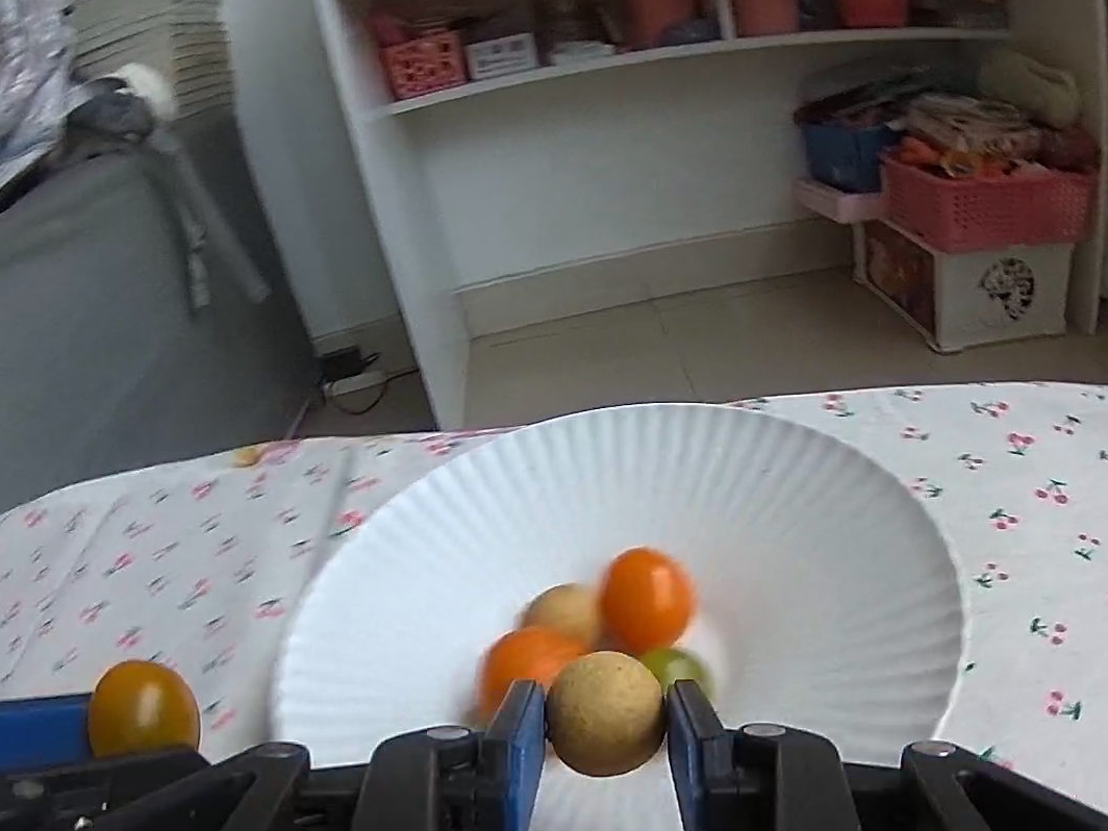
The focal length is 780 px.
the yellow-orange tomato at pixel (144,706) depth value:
6 inches
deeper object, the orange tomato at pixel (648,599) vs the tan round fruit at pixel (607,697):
the orange tomato
